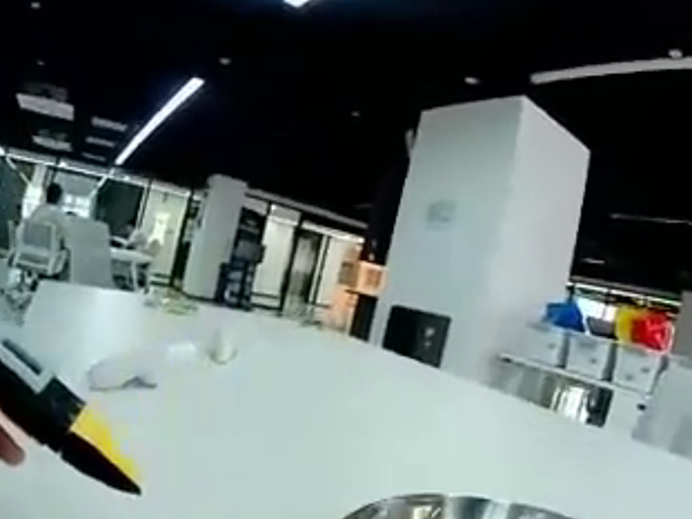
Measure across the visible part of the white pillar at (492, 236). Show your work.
True size ≈ 137.1 cm
Endpoints: (399, 214), (570, 255)
Apparent size = √((570 − 399)² + (255 − 214)²) = 176 px
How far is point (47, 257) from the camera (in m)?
4.131
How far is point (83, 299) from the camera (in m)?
1.171
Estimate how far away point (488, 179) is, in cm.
304.9
